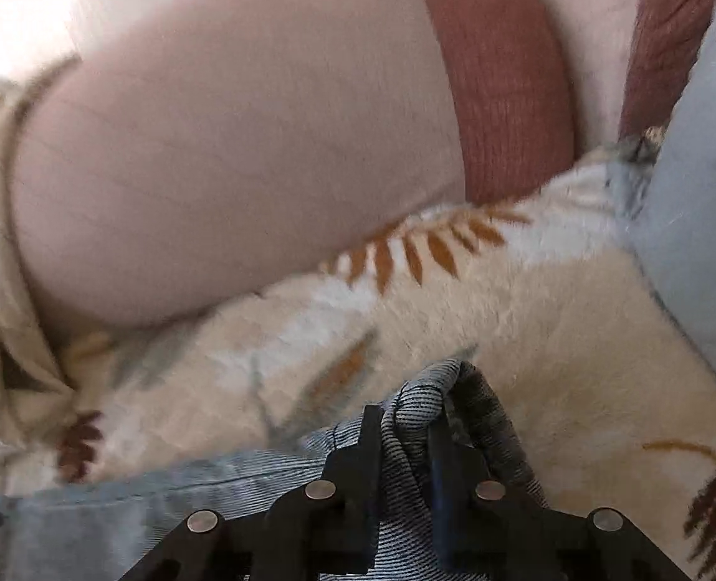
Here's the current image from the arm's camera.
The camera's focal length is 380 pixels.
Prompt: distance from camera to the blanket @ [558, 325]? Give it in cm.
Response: I'd say 17.9 centimetres.

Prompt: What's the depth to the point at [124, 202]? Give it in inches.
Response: Approximately 8.9 inches.

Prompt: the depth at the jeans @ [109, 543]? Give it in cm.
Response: 14.0 centimetres from the camera.

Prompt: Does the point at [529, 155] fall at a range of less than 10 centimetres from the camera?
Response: no

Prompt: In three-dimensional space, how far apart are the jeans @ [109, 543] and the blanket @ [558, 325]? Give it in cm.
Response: Approximately 27.1 centimetres.

